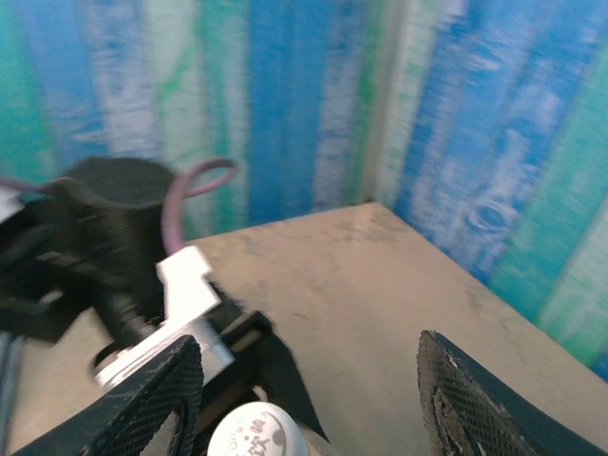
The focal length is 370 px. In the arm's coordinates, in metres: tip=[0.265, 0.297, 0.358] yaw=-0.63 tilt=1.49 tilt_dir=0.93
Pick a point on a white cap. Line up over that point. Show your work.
White cap: pixel (258, 427)
Going straight down, the gripper lands at: (299, 437)
Error right in the picture ≈ -0.013 m
Error up in the picture ≈ 0.002 m
Picture right, in the arm's axes = (cos(yaw), sin(yaw)) = (cos(-0.63), sin(-0.63)) = (0.808, -0.589)
Picture up, in the arm's axes = (-sin(yaw), cos(yaw)) = (0.589, 0.808)
Move = error right × picture right + error up × picture up = -0.013 × (0.808, -0.589) + 0.002 × (0.589, 0.808) = (-0.009, 0.009) m
Target = tip + move = (0.265, 0.297) + (-0.009, 0.009) = (0.256, 0.306) m
Distance to move = √((-0.009)² + 0.009²) = 0.013 m
Lined up to begin with (within 0.02 m)? 0.013 < 0.02, so yes
